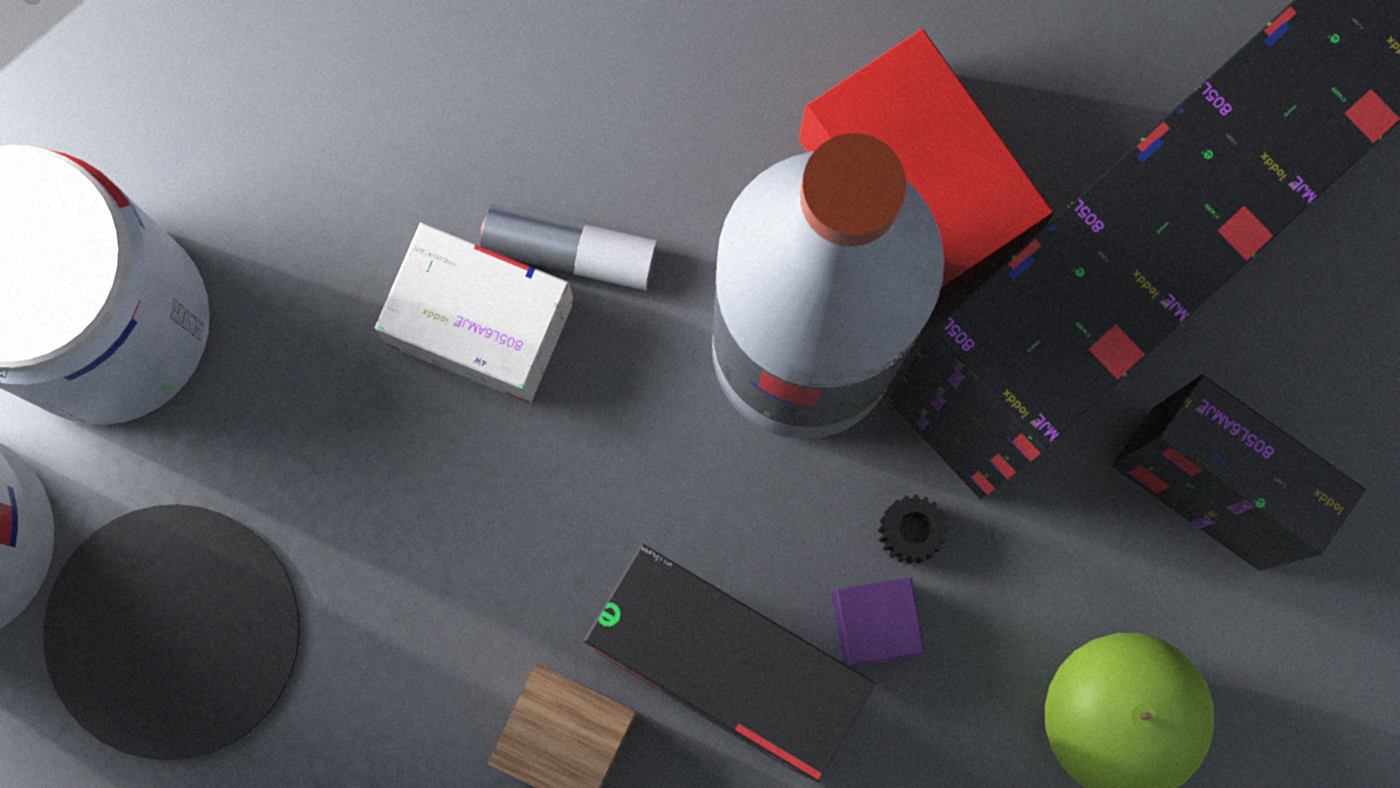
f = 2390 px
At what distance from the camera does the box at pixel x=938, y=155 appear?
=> 93.9 cm.
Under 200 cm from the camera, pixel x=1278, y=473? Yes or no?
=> Yes.
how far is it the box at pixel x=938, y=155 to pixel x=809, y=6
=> 10.7 cm.
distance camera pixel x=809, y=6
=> 100.6 cm.
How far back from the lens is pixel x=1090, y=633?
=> 97.0 cm.
